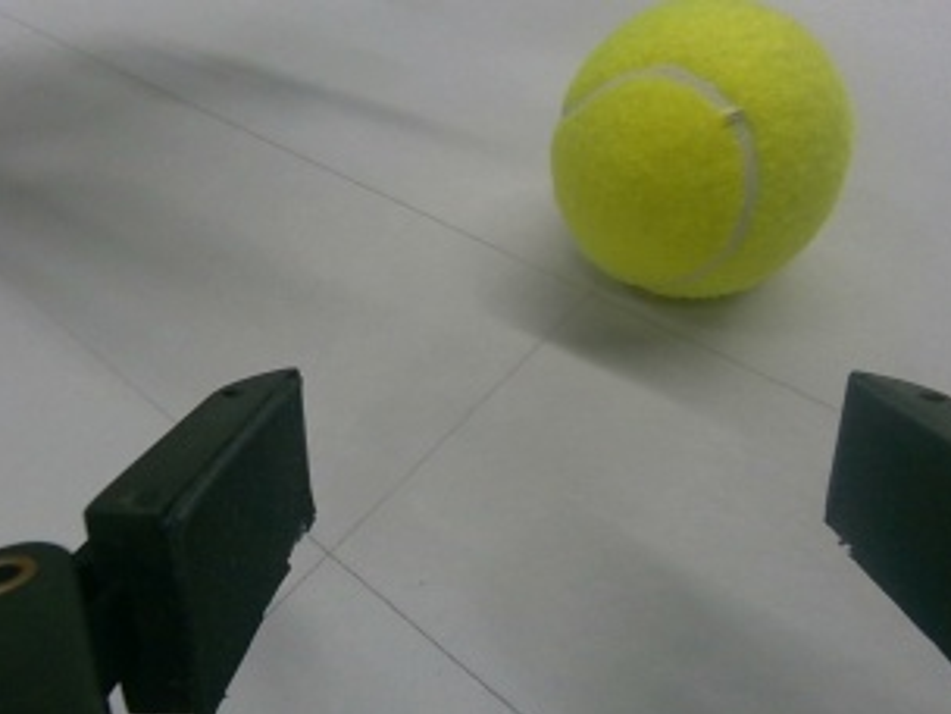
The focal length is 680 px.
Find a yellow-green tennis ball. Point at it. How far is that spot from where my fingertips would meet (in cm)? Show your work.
Where the fingertips would meet: at (559, 415), depth ~ 11.2 cm
Yellow-green tennis ball: at (702, 139), depth ~ 13.1 cm
Ahead = object depth - fingertip depth = 13.1 - 11.2 = 1.9 cm
Right of the fingertips ~ 2.9 cm
Down from the fingertips ~ -5.2 cm
Distance = sqrt(ahead**2 + right**2 + down**2) = sqrt(1.9**2 + 2.9**2 + (-5.2)**2) = 6.2 cm
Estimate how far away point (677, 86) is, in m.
0.132
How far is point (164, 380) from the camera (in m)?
0.169
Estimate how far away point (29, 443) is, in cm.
15.9
